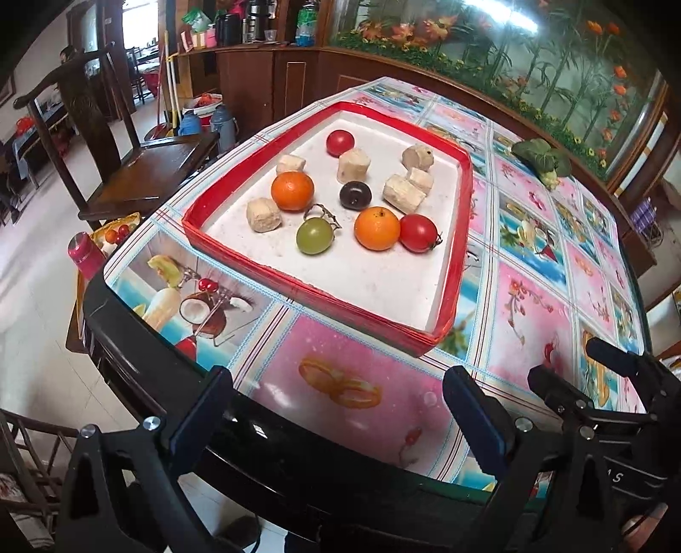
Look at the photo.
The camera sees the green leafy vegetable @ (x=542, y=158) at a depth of 14 inches.
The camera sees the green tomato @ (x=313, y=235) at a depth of 7 inches.
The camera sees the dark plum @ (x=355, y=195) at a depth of 8 inches.
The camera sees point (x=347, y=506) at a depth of 4 inches.
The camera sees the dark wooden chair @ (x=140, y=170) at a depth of 24 inches.
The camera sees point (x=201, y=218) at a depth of 7 inches.
